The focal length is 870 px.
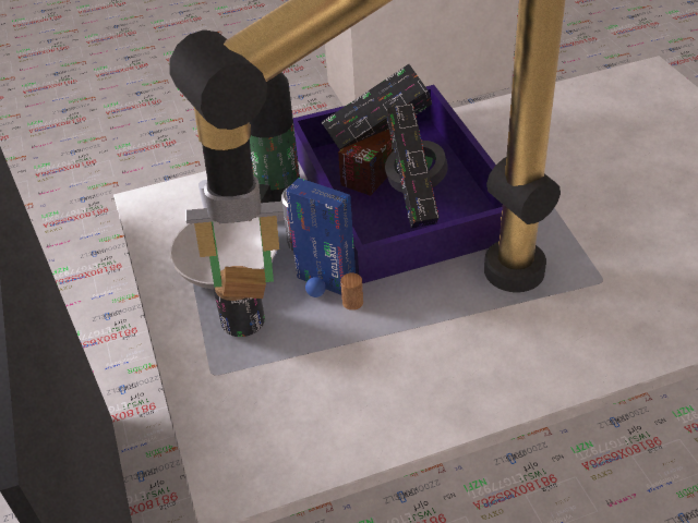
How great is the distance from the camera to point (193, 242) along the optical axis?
1510 millimetres

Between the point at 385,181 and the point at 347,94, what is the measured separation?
4.306 feet

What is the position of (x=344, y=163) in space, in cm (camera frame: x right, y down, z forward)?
(-0.9, -17.8, 158.5)

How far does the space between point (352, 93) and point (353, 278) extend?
1.54m

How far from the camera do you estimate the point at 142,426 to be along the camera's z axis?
6.746 feet

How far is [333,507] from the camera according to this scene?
6.155 ft

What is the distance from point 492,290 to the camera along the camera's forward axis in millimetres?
1417

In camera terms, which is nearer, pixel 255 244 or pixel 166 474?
pixel 255 244

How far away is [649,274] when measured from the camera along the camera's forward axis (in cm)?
142.6

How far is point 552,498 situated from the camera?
1.86m

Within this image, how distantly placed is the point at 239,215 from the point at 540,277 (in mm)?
592

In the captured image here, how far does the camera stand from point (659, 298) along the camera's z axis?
1387mm

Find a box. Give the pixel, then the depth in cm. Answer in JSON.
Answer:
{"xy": [412, 166], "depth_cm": 146.0}

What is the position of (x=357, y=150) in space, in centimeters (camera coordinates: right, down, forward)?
(1.5, -20.0, 157.2)

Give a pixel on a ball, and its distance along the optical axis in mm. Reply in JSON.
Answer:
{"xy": [315, 287], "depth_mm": 1404}

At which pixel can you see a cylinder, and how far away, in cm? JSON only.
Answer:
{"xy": [351, 291], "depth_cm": 137.2}

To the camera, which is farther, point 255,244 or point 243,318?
point 255,244

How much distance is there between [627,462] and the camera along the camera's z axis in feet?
6.29

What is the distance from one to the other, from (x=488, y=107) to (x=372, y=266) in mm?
550
